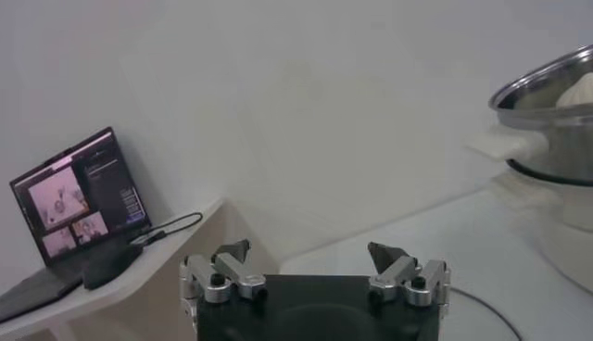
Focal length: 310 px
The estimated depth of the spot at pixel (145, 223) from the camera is 28.4 in.
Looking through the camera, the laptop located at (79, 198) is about 29.7 in away.
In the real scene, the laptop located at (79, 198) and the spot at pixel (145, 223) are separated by 7.6 in, point to point.
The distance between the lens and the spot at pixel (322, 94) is 24.6 in.
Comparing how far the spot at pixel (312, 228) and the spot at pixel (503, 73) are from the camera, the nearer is the spot at pixel (503, 73).
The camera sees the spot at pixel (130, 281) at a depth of 16.2 in.
